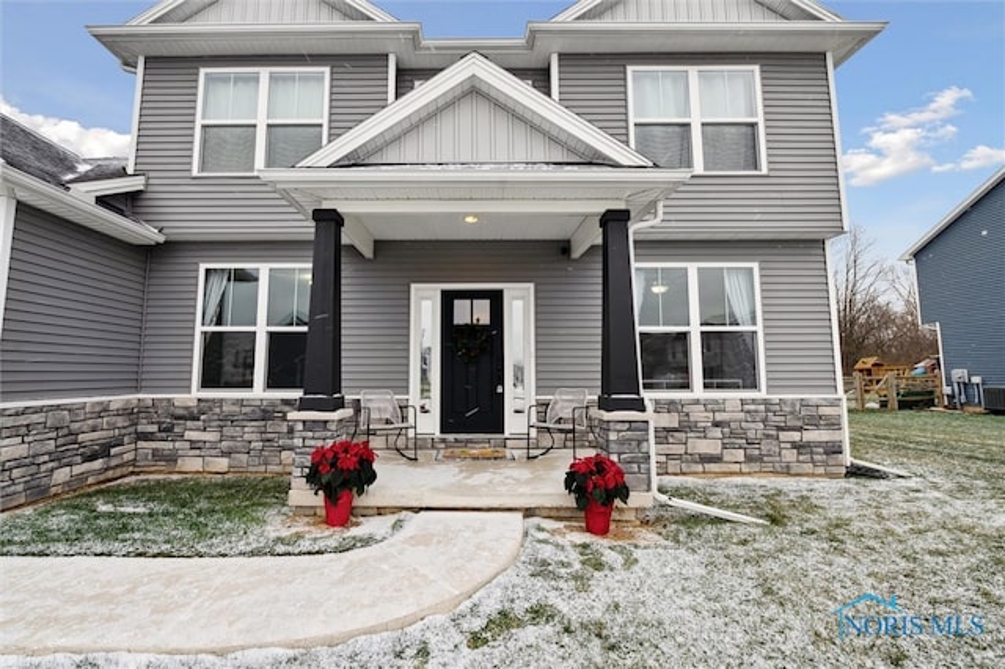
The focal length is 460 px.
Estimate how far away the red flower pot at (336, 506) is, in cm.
392.6
